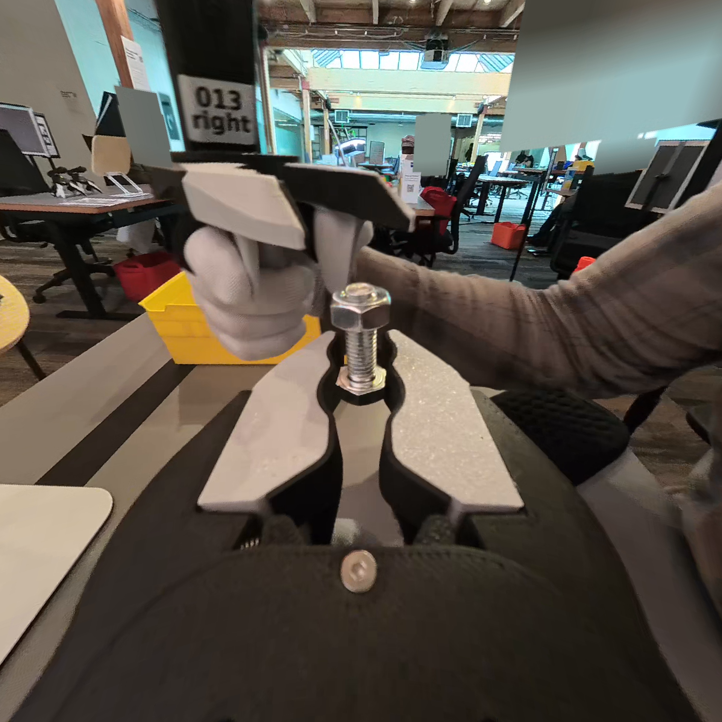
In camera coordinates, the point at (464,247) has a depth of 417.6 cm.
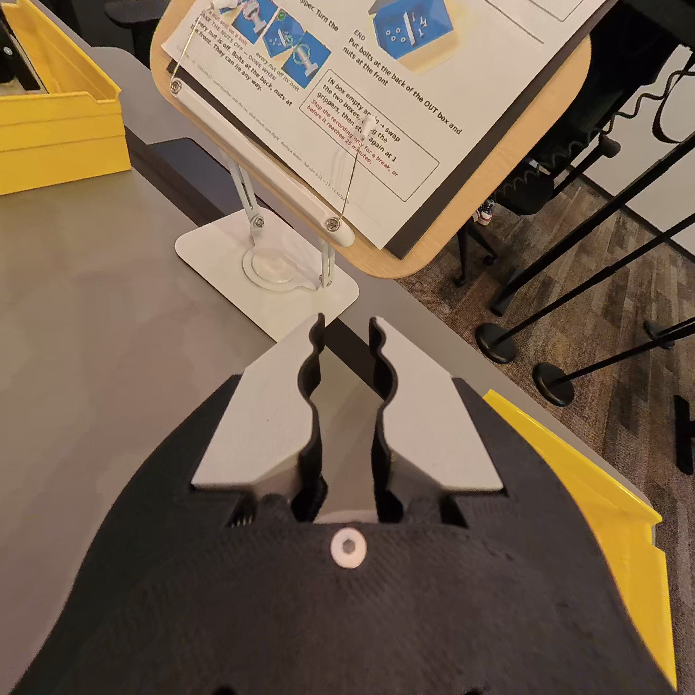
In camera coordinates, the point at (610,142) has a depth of 117.7 cm.
